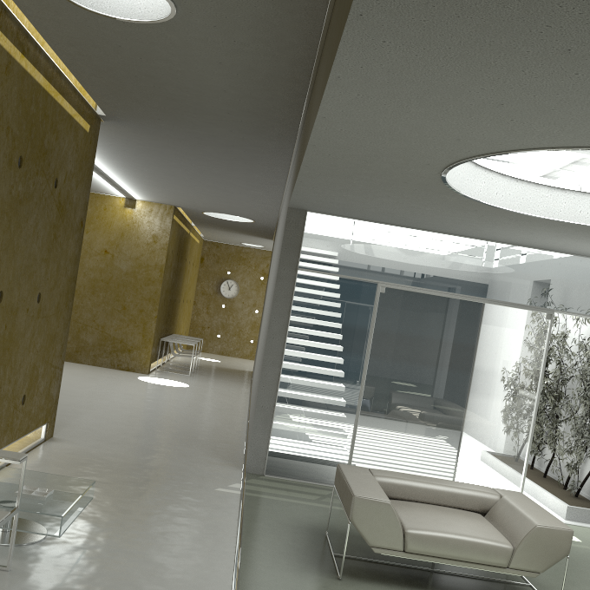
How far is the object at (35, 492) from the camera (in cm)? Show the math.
Edges: (22, 489), (52, 493)
Actual span ≈ 19.4 cm
Span in the image = √((52 - 22)² + (493 - 489)²) = 30 px
Focal length ≈ 770 px
Distance = focal length × actual span / span in the image = 770 × 19.4 / 30 = 497.9 cm
